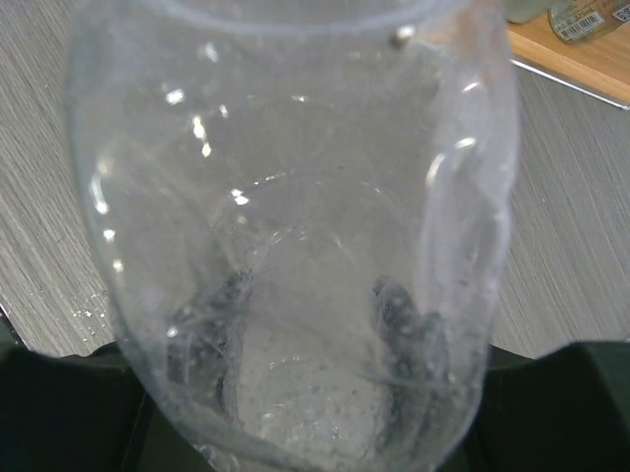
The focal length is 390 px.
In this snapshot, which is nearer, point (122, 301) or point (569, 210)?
point (122, 301)

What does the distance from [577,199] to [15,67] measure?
0.498 meters

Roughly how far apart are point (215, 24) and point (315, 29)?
0.237ft

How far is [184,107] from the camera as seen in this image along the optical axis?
256mm

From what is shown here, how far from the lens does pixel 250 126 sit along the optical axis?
0.273 m

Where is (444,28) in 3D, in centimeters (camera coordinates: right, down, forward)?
(10.9, -17.7, 32.6)

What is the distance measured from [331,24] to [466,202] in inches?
7.38

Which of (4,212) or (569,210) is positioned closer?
(4,212)

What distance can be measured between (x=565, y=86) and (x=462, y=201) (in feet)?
0.654

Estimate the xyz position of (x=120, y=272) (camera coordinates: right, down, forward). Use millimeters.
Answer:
(-129, 25, 252)

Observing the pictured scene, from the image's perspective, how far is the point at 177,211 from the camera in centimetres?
26.0

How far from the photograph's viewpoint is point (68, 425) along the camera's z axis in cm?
3.0

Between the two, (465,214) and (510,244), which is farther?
(510,244)

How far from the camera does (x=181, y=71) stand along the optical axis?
0.829 feet

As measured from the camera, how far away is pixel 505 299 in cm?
36.2

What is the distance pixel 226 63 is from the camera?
0.855 feet

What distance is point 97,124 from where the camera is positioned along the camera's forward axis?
0.244 m

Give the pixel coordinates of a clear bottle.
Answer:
(296, 197)
